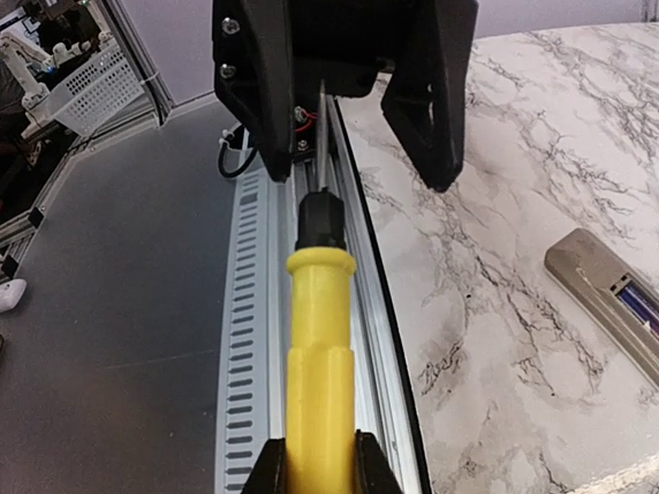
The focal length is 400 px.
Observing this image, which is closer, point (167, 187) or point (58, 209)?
point (167, 187)

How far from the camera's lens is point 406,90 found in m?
0.159

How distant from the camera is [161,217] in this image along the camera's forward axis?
17.01 inches

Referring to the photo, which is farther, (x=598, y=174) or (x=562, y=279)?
(x=598, y=174)

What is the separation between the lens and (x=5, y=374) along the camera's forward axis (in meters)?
0.327

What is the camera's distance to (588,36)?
1.640ft

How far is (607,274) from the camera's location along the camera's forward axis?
22.1cm

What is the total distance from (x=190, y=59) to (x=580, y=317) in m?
0.668

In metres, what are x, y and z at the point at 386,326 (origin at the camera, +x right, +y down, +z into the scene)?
(0.039, 0.054, 0.268)

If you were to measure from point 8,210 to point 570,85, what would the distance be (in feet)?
11.848

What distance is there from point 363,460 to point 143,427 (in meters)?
0.247

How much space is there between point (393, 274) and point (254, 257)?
0.125 meters

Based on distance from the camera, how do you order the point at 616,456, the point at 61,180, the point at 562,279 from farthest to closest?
the point at 61,180 → the point at 562,279 → the point at 616,456

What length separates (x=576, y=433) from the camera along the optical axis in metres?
0.183

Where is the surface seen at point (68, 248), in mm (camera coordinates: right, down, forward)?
(-348, 0, 453)

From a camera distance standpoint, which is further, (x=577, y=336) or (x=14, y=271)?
(x=14, y=271)

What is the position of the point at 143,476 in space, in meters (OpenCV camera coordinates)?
(-0.130, 0.163, 0.228)

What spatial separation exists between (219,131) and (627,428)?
0.564 metres

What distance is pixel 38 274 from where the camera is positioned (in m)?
0.433

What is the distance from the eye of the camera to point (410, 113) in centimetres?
15.6

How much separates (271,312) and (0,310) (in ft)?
1.307

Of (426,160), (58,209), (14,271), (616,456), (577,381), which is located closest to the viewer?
(426,160)

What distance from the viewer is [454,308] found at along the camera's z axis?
10.34 inches
